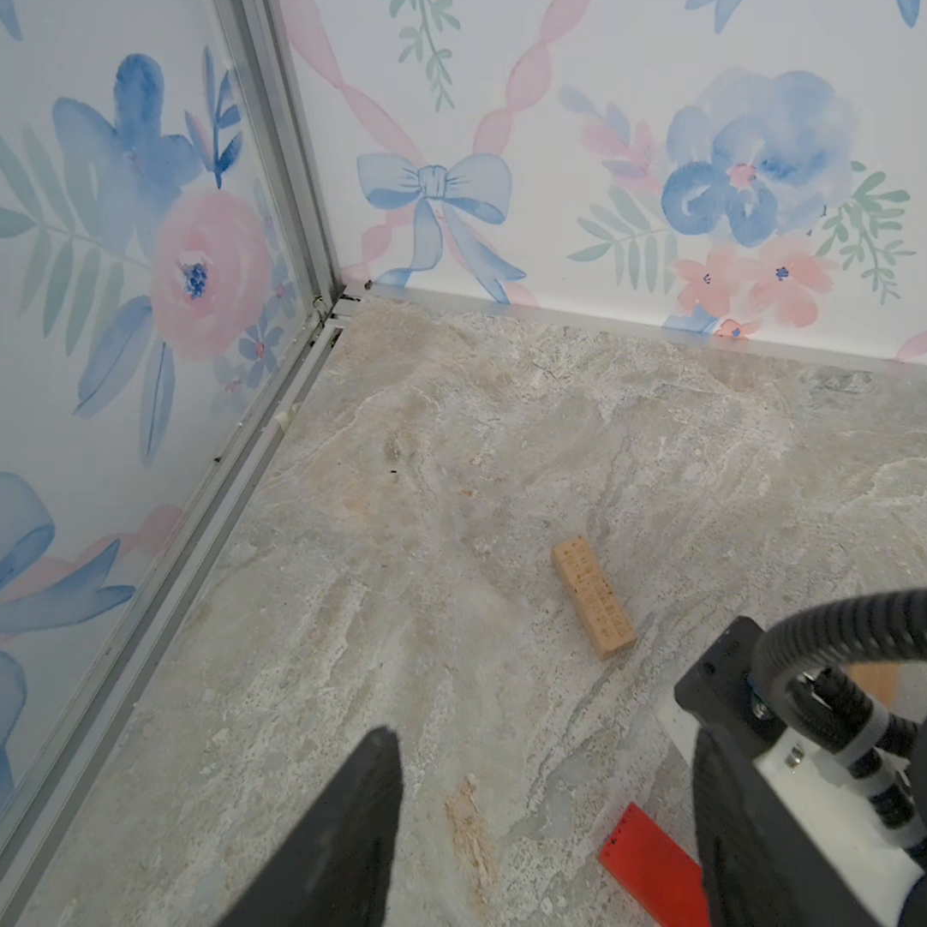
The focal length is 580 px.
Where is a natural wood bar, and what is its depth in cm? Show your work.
Position in the image: (593, 596)
Endpoints: (565, 542), (620, 651)
Apparent span = sqrt((620 - 565)^2 + (651 - 542)^2) = 122 px
Real span ≈ 7.3 cm
Depth = focal length * real span / apparent span = 580 * 7.3 / 122 = 34.7 cm
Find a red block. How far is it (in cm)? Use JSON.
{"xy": [650, 864], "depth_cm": 28.2}
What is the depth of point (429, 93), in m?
0.471
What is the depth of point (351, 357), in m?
0.503
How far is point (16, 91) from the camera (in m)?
0.282
